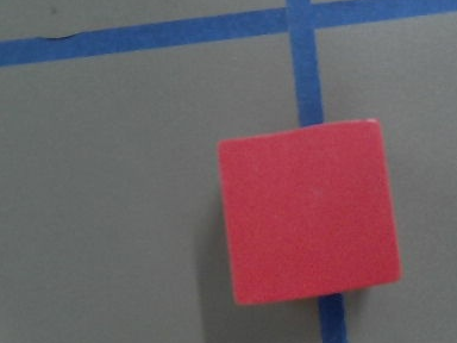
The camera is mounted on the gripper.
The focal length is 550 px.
[request] The block at pixel 306,189: how wide (cm)? Digits only.
[reply] 5.0
[request] Depth estimate for the block at pixel 306,189, please. (in cm) Digits only.
[reply] 16.7
